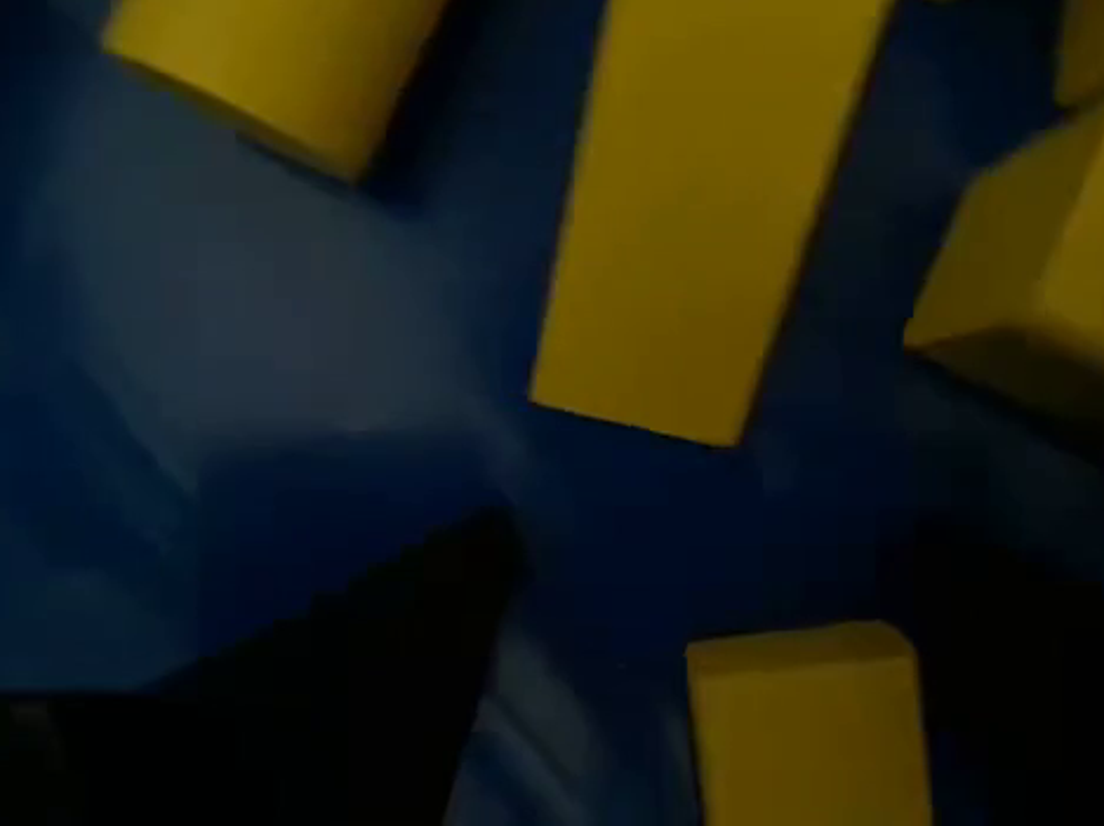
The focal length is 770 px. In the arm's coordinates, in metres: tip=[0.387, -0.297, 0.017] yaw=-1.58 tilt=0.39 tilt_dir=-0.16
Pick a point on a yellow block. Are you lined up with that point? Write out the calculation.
Yellow block: at (813, 709)
Where the gripper would land: (692, 534)
Gap right in the picture: about 0.012 m
Gap up in the picture: about -0.018 m
Picture right, in the arm's axes = (cos(yaw), sin(yaw)) = (cos(-1.58), sin(-1.58)) = (-0.009, -1.000)
Picture up, in the arm's axes = (-sin(yaw), cos(yaw)) = (1.000, -0.009)
Move = gap right * picture right + gap up * picture up = 0.012 * (-0.009, -1.000) + (-0.018) * (1.000, -0.009) = (-0.018, -0.012) m
Goal = tip + move = (0.387, -0.297) + (-0.018, -0.012) = (0.369, -0.309) m
Distance to move = sqrt((-0.018)^2 + (-0.012)^2) = 0.022 m
Lined up (within 0.02 m)? 0.022 >= 0.02, so no
